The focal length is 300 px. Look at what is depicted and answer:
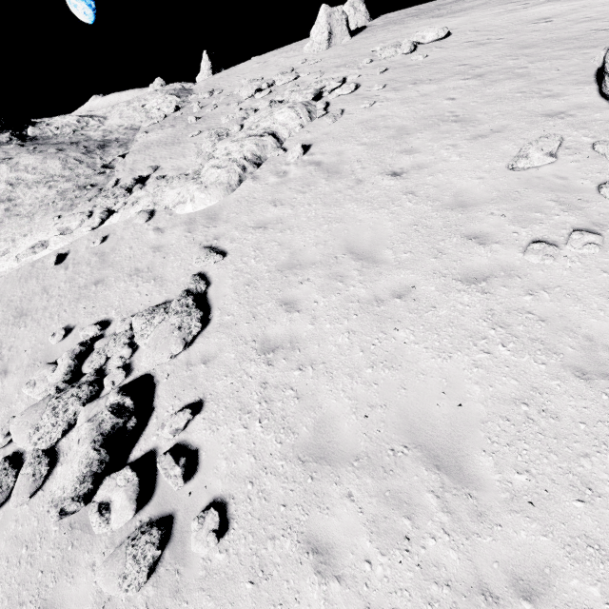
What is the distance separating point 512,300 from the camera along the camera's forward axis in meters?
5.25

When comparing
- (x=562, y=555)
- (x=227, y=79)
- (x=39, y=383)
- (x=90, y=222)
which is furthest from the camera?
(x=227, y=79)

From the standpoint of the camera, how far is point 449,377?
15.8 ft

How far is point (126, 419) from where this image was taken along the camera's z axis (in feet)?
19.1

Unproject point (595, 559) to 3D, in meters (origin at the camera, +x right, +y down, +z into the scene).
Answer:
(3.14, 2.76, 3.29)

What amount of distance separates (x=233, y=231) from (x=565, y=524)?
9.00 metres

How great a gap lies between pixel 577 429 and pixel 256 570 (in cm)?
465

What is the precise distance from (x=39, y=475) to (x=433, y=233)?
9363 millimetres

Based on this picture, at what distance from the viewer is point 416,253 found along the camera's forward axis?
6.52 metres

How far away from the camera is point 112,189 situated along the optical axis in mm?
13438

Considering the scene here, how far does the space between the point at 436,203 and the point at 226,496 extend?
7.41 meters

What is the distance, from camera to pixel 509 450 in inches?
160

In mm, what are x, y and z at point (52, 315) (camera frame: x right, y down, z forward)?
(-7659, 333, 9266)

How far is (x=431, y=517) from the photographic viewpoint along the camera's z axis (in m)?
3.91

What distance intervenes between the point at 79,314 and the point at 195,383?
5292 millimetres

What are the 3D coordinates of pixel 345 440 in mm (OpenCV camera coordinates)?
(645, 2113, 4746)

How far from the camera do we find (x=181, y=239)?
982cm

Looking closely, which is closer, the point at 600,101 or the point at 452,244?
the point at 452,244

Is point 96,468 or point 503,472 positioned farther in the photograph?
point 96,468

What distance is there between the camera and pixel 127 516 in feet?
16.0

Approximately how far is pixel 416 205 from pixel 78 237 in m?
12.8

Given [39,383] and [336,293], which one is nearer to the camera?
[336,293]

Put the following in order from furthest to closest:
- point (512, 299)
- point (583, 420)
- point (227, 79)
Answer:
point (227, 79)
point (512, 299)
point (583, 420)
